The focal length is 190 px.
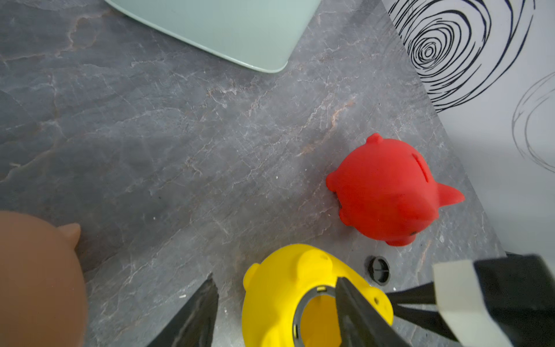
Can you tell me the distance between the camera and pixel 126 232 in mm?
172

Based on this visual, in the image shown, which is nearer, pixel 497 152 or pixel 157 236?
pixel 157 236

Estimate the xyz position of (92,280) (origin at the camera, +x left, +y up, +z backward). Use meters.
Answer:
(0.146, -0.079, -0.155)

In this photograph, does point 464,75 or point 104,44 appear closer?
point 104,44

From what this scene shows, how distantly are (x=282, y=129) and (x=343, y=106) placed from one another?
5.33 inches

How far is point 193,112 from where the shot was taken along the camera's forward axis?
8.79 inches

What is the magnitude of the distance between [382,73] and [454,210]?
30.7 cm

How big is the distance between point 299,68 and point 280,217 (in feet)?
0.737

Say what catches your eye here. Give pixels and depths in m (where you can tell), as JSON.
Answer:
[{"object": "pink pig", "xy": [36, 276]}, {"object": "mint-green smooth-sided toaster", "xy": [225, 27], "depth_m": 0.205}, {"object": "red rounded piggy bank", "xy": [387, 192], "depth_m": 0.199}, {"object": "grey worktop", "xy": [179, 135], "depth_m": 0.211}]

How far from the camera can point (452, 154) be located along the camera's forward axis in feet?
1.489

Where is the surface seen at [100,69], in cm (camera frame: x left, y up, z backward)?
(17.6, 10.0, -19.5)

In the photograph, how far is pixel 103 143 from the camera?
0.181 meters

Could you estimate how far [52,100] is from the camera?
0.173 m

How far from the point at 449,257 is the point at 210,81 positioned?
48.1 centimetres

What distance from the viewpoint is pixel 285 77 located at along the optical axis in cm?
29.6

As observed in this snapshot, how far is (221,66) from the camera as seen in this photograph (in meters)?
0.255

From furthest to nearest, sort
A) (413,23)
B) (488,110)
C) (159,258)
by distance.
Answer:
(413,23), (488,110), (159,258)

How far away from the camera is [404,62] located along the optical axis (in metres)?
0.469
